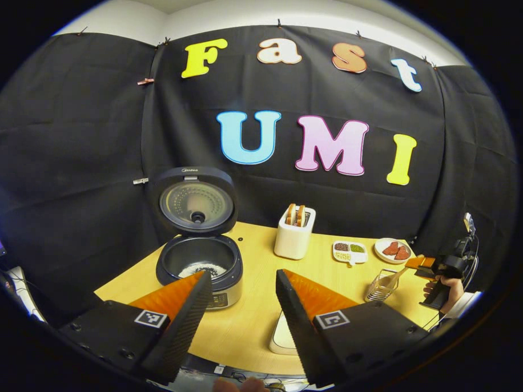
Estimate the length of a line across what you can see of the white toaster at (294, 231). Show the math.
True size ≈ 12.3 cm
Edges: (277, 227), (310, 235)
Size in the image = sqrt((310 - 277)^2 + (235 - 227)^2) = 34 px
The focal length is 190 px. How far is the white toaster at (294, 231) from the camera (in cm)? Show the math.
Distance from the camera = focal length * true size / size in the image = 190 * 12.3 / 34 = 68.7 cm
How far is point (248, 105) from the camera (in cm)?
84.7
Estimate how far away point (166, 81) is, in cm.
89.6
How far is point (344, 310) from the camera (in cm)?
6.5
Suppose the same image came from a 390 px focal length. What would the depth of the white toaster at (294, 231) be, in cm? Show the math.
Distance from the camera = focal length * true size / size in the image = 390 * 12.3 / 34 = 141.1 cm
